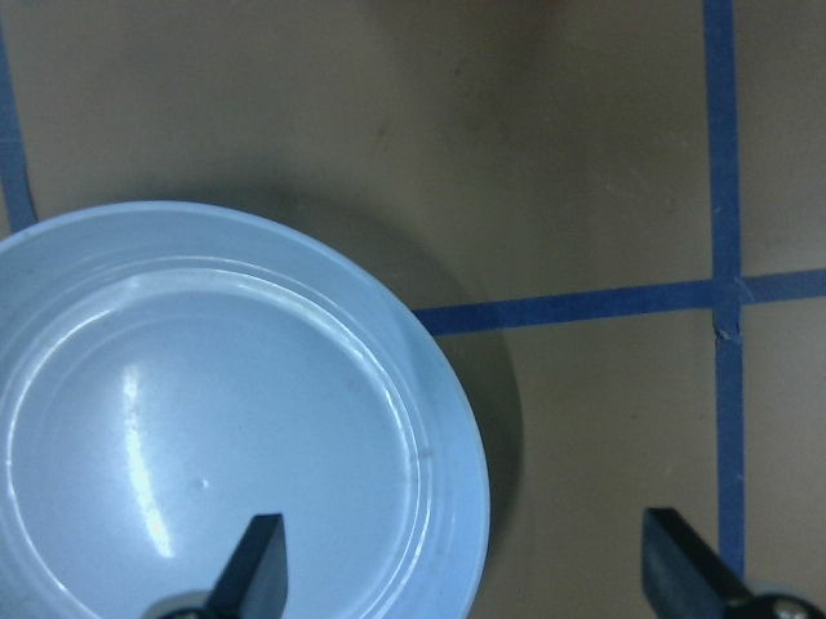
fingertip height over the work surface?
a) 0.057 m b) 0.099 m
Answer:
a
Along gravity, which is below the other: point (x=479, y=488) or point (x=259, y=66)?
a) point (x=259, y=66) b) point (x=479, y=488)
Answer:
a
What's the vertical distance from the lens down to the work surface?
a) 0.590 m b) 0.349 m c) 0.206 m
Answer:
c
